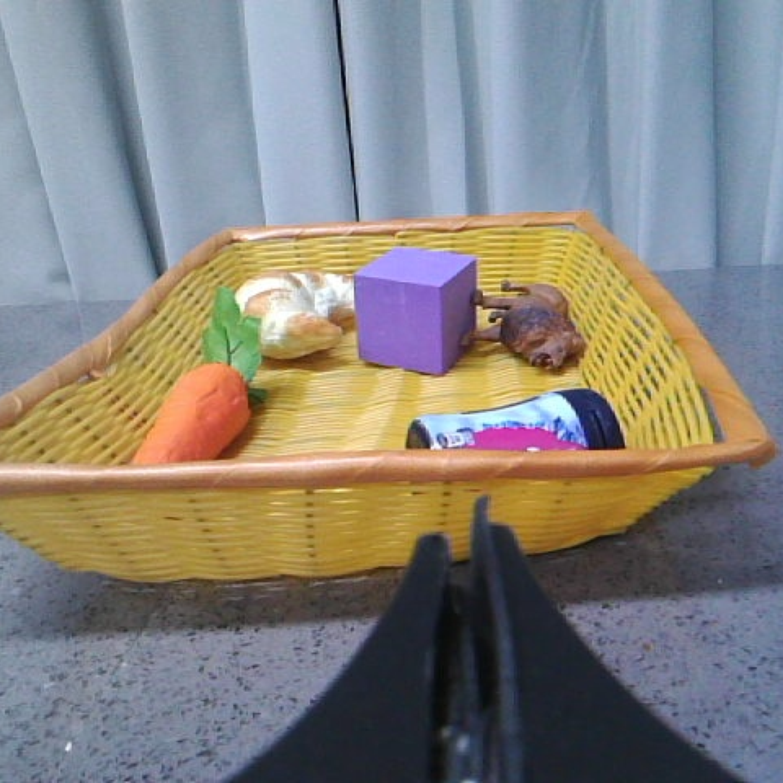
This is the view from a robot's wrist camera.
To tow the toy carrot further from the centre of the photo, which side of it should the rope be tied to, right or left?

Left

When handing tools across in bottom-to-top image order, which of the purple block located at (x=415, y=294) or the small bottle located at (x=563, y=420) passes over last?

The purple block

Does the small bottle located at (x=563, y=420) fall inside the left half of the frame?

No

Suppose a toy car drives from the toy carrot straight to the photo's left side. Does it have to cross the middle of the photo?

No

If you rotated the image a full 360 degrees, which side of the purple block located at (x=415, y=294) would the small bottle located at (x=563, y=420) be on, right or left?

Right

